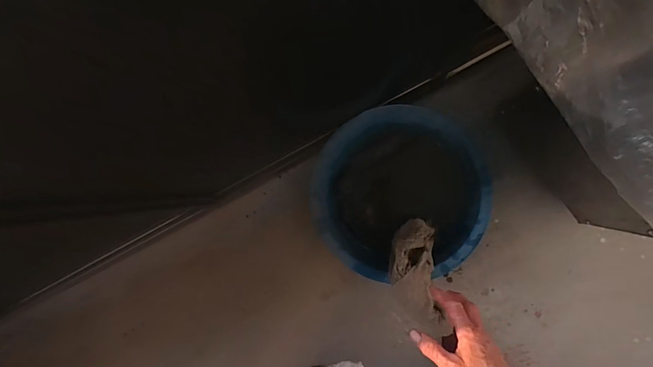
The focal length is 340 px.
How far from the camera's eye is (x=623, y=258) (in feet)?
2.54

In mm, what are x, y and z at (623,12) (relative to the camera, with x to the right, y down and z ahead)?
(305, -176, 348)

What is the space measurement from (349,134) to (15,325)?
1.06 m

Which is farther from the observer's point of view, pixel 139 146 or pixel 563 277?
pixel 139 146

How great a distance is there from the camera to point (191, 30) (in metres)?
0.85

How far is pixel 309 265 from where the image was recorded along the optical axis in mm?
934

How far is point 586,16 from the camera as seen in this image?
1.210ft

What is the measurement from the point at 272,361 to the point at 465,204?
73.2cm

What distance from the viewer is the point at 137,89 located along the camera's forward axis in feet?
2.88

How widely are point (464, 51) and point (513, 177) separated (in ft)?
1.04

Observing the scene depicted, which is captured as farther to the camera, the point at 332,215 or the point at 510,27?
the point at 332,215

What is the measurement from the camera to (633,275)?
771mm

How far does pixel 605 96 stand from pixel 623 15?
0.276ft

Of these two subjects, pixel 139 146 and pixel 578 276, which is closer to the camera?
pixel 578 276

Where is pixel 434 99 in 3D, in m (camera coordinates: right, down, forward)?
(0.263, -0.203, 0.820)

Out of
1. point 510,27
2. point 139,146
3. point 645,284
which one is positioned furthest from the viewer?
point 139,146

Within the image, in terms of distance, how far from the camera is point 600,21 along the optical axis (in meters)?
0.36

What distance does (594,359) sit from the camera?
78.9cm

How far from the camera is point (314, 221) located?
79.7cm

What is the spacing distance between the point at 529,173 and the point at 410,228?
0.32 metres

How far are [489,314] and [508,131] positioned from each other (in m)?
0.44

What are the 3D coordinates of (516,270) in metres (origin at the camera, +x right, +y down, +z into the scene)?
(0.460, 0.210, 0.817)

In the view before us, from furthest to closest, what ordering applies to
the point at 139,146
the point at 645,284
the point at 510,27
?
the point at 139,146 > the point at 645,284 > the point at 510,27
